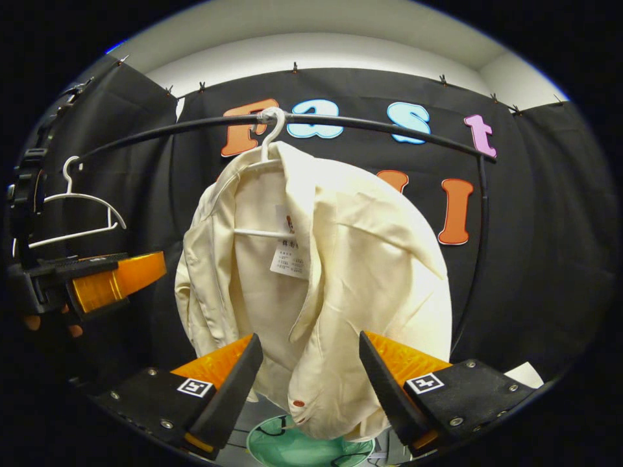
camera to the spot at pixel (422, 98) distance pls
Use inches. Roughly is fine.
28 inches
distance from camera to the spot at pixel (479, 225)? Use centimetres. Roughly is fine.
73 centimetres
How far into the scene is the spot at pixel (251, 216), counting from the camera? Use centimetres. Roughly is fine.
28 centimetres
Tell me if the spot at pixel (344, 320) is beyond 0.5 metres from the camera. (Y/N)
N
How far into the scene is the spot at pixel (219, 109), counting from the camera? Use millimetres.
821 millimetres
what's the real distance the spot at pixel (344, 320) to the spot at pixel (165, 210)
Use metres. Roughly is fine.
1.11 metres
